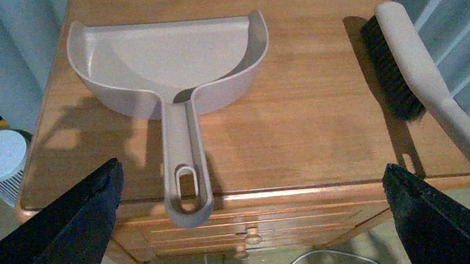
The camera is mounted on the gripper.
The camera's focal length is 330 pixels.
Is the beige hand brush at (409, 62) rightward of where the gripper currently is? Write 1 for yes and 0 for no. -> 1
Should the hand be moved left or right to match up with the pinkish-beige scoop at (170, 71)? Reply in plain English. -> Pretty sure it's left.
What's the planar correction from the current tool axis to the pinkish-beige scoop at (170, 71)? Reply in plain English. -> It's 0.071m to the left and 0.092m down.
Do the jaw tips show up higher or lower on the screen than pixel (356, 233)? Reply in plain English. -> The jaw tips are higher in the picture.
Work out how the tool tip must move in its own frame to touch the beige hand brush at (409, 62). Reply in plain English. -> You'd move 0.190m to the right, 0.067m down and 0.245m forward.
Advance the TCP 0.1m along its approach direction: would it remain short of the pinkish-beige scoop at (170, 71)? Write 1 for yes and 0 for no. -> 1
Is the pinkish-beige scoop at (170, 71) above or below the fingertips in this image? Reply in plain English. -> The pinkish-beige scoop at (170, 71) appears above the fingertips in the image.
